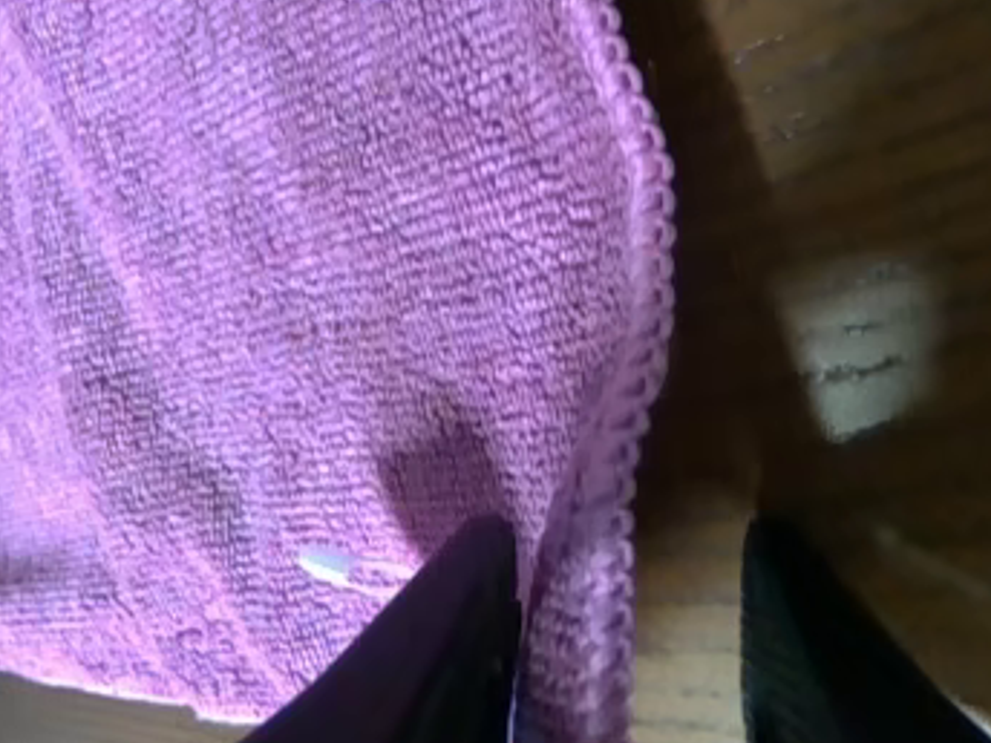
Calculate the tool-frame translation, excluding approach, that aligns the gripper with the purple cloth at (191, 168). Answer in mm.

left 63, up 25

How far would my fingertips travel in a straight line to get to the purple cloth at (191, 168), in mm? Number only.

86

